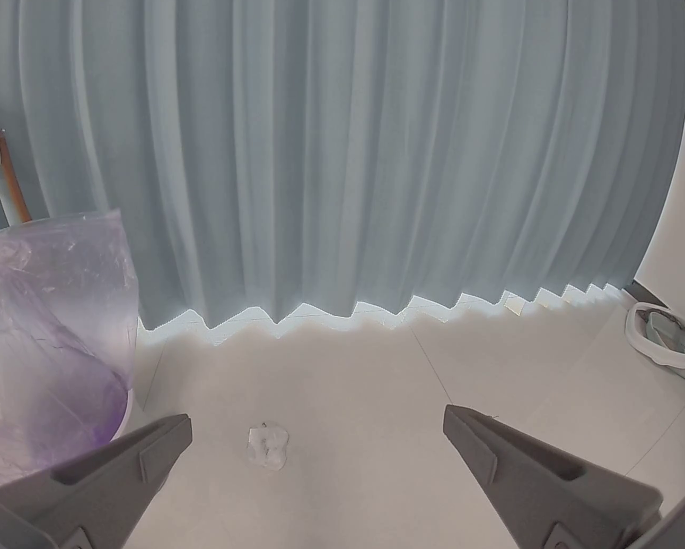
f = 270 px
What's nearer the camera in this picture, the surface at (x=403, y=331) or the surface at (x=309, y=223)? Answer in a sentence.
The closer one is the surface at (x=309, y=223).
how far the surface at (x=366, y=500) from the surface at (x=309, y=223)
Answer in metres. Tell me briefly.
About 0.657 meters apart.
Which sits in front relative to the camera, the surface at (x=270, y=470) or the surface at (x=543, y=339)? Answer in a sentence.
The surface at (x=270, y=470) is closer.
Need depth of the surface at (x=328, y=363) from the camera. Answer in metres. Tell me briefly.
Maybe 0.740 meters.
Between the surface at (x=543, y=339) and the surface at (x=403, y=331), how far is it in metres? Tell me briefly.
Looks like 0.522 meters.
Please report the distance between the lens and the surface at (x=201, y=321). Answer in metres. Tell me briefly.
About 0.831 meters from the camera.
